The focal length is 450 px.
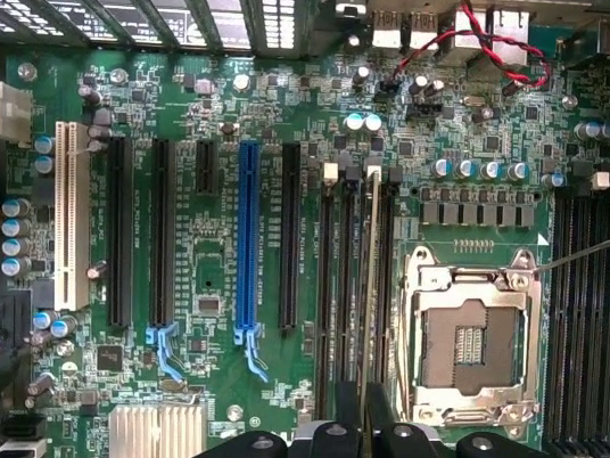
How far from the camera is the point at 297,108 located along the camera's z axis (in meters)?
0.225

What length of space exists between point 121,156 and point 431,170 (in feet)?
0.498

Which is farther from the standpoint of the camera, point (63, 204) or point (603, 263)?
point (603, 263)

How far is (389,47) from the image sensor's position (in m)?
0.209

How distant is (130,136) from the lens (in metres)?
0.222

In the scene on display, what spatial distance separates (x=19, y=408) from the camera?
0.734 ft

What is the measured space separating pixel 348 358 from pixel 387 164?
10.1 centimetres

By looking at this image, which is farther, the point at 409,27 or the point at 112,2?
the point at 409,27

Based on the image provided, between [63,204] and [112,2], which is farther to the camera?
[63,204]

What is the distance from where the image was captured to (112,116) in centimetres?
22.1

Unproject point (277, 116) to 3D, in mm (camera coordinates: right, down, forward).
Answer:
(-14, -56, 225)

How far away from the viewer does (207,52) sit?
22.1cm

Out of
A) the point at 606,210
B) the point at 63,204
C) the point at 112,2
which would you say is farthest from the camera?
the point at 606,210

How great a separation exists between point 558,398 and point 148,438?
21.4 centimetres

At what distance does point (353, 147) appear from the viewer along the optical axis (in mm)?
227

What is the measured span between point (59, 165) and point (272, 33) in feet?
0.370

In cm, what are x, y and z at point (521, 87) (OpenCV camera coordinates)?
(10.8, -7.1, 21.7)

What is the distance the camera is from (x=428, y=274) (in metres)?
0.229

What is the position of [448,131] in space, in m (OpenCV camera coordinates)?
(0.075, -0.050, 0.228)

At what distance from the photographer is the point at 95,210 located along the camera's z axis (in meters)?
0.222

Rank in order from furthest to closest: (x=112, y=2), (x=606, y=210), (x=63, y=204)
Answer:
(x=606, y=210), (x=63, y=204), (x=112, y=2)

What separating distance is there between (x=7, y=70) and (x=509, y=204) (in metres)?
0.257

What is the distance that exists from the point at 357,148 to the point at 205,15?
0.305ft
